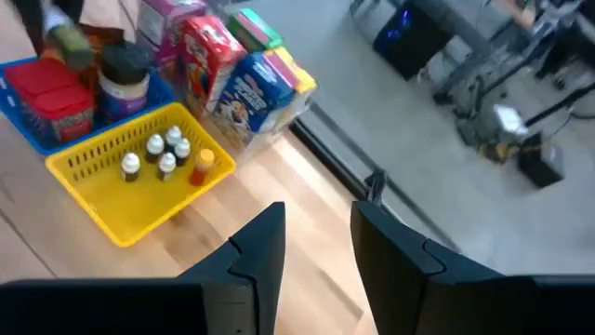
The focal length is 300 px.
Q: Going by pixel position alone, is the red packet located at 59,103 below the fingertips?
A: No
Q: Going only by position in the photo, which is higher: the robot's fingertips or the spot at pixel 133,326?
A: The robot's fingertips
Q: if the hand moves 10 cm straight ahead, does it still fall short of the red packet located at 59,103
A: Yes
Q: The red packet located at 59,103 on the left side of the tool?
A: Yes
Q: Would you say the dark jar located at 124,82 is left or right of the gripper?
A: Left
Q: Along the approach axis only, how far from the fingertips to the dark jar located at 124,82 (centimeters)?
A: 22.3 cm
